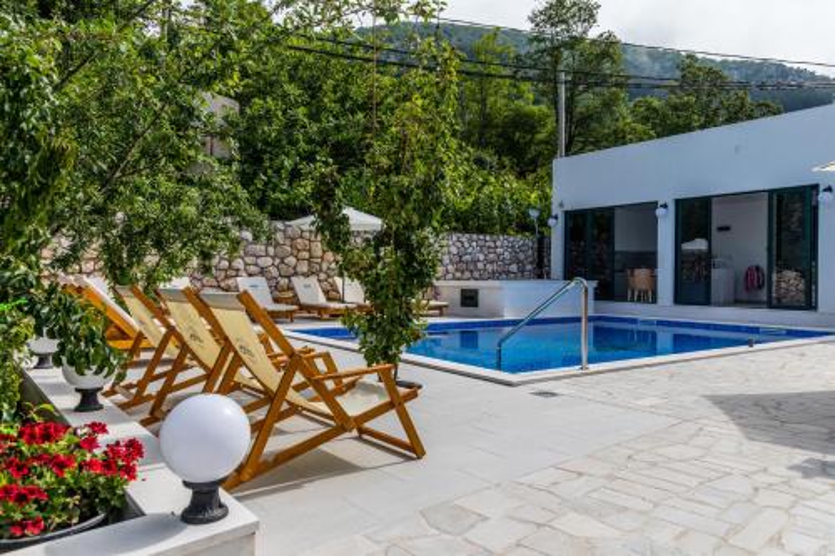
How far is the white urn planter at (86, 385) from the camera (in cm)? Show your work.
Endpoints: (74, 369), (74, 411)
True size ≈ 23.2 cm
Size in pixels = 411 - 369 = 42 px
Focal length ≈ 660 px
Depth = focal length · true size / size in pixels = 660 · 23.2 / 42 = 364.6 cm
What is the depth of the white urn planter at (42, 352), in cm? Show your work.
Endpoints: (42, 336), (42, 368)
True size ≈ 23.9 cm
Size in pixels = 368 - 336 = 32 px
Depth = focal length · true size / size in pixels = 660 · 23.9 / 32 = 492.9 cm
